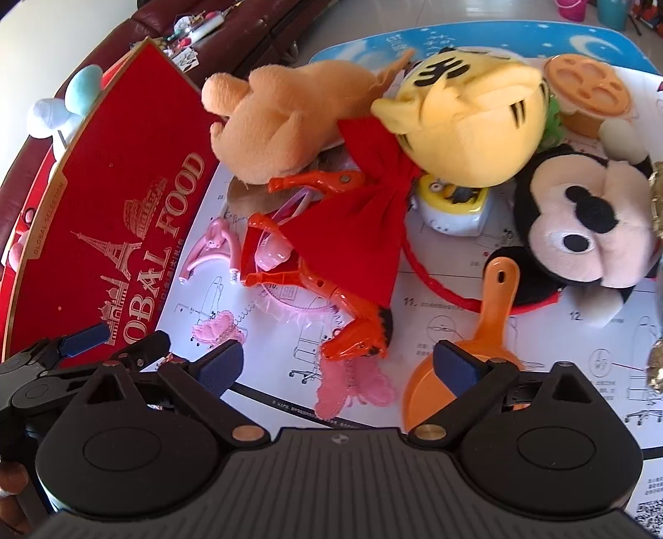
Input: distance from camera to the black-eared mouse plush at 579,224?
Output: The camera sees the black-eared mouse plush at 579,224 at a depth of 13.4 cm.
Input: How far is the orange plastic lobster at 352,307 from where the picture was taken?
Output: The z-distance from the camera to the orange plastic lobster at 352,307 is 21.3 cm.
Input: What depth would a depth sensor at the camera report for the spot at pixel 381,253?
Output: The camera is separated from the spot at pixel 381,253 by 20.4 cm.
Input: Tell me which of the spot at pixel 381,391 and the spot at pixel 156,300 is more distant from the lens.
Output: For the spot at pixel 381,391 versus the spot at pixel 156,300, the deeper object is the spot at pixel 156,300.
